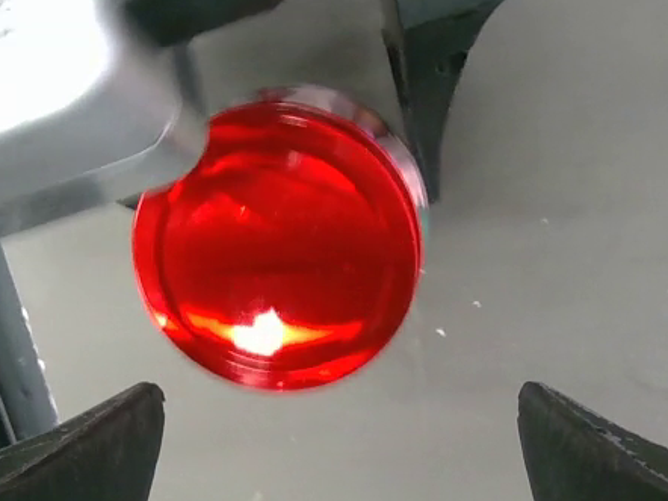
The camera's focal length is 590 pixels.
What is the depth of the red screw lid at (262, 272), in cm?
12.8
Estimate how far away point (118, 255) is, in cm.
26.4
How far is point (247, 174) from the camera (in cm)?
12.1
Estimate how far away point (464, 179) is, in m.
0.247
